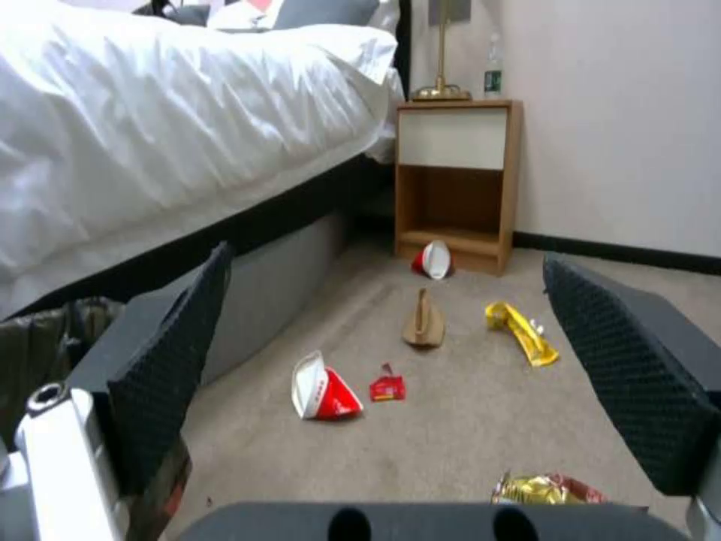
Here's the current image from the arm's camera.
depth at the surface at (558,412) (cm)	67
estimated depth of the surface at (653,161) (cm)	115
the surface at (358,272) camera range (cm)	125
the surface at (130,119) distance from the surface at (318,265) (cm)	68
